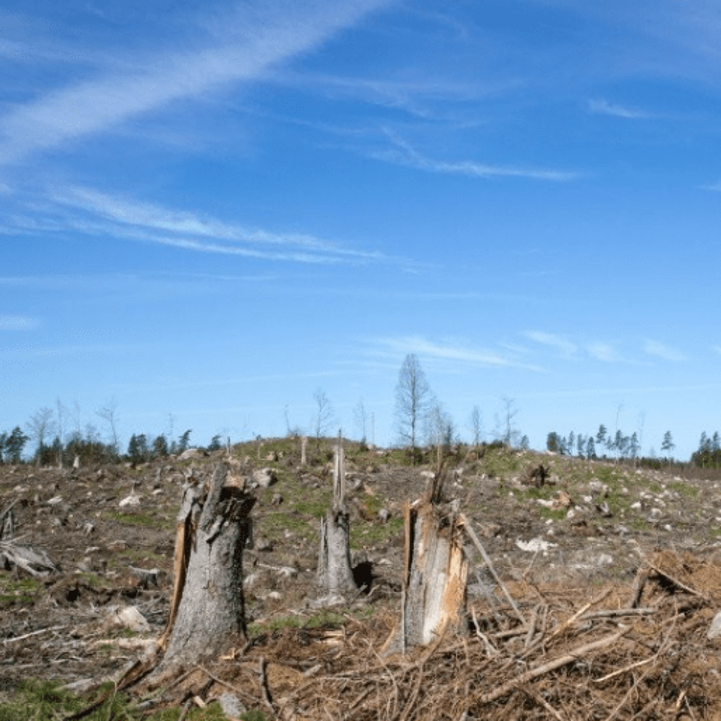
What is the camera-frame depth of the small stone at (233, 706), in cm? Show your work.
Opposite edges: (223, 692), (240, 719)
True size across the line of sight ≈ 25.0 cm
Apparent size = sqrt((240 - 223)^2 + (719 - 692)^2) = 32 px
Focal length ≈ 830 px
Depth = focal length * true size / apparent size = 830 * 25.0 / 32 = 648.4 cm
